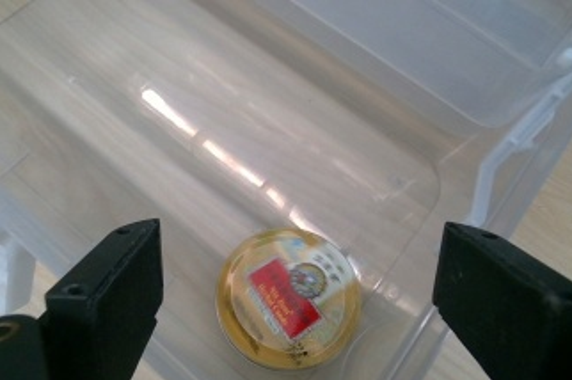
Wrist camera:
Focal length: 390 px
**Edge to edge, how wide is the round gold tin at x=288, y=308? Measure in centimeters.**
7.2cm.

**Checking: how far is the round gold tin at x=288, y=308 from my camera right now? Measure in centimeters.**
18.9cm.

